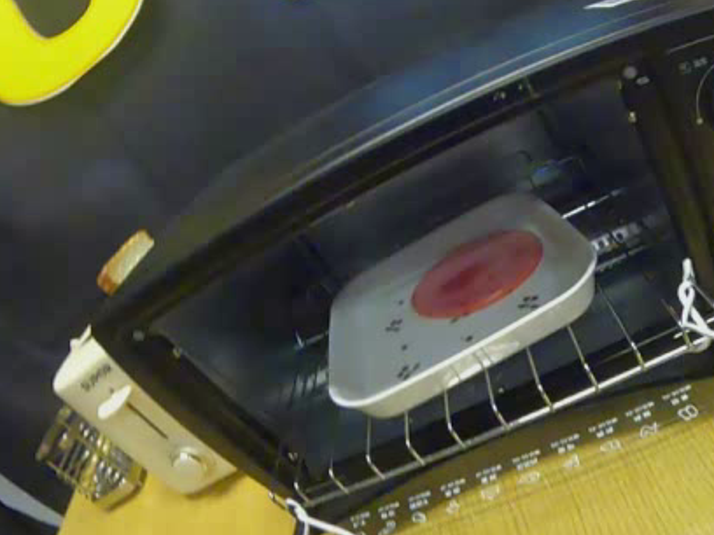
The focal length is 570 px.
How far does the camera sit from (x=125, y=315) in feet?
0.783

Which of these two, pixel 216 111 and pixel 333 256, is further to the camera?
pixel 216 111

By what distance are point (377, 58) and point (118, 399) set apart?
0.502 m

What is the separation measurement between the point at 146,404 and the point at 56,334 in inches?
20.19

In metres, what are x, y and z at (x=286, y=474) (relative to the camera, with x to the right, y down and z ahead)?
(-0.041, 0.123, 0.286)

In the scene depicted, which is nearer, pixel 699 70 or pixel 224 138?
pixel 699 70

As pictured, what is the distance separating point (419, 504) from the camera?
0.280 meters

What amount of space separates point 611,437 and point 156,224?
63.7 centimetres

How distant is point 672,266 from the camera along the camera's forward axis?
0.798ft

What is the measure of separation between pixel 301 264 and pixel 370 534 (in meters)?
0.242

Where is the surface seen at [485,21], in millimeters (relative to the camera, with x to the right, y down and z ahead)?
(131, -338, 610)

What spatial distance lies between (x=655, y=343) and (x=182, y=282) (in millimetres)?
209

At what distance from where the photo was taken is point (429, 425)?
0.919 ft

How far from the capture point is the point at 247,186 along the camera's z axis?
0.278 meters

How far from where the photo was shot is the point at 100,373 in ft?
1.192

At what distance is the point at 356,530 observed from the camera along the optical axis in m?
0.290

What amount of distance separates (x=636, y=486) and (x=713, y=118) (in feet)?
0.604

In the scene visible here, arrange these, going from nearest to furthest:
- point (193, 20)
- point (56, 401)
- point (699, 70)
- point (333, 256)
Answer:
point (699, 70)
point (333, 256)
point (193, 20)
point (56, 401)

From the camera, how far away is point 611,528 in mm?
203

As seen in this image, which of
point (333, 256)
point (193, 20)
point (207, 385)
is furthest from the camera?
point (193, 20)

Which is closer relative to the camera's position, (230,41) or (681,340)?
(681,340)

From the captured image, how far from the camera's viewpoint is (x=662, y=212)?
22.2 cm

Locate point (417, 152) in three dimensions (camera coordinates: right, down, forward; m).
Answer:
(0.020, -0.047, 0.200)
